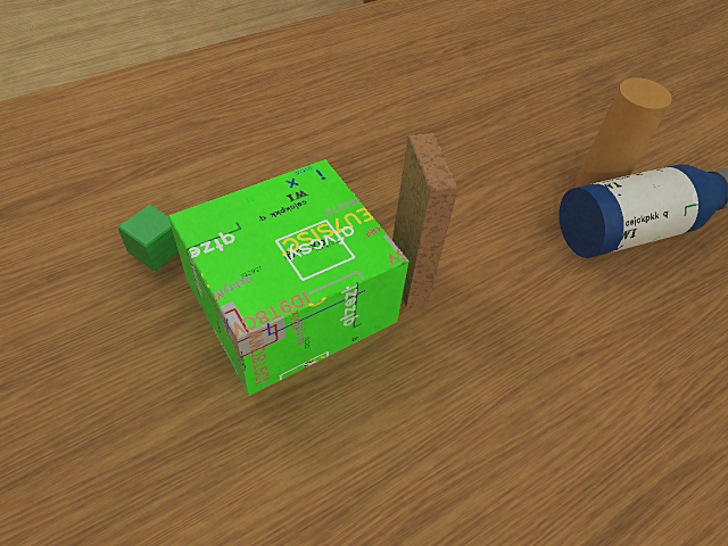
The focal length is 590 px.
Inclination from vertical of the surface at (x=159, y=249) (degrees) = 0
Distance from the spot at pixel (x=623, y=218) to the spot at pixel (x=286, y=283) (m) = 0.23
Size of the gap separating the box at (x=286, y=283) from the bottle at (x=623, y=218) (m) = 0.15
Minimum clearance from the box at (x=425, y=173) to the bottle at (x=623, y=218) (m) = 0.12
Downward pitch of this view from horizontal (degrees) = 52
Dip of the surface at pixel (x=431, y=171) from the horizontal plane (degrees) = 1
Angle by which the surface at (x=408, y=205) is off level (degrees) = 90
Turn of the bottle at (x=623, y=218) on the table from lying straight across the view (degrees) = 19
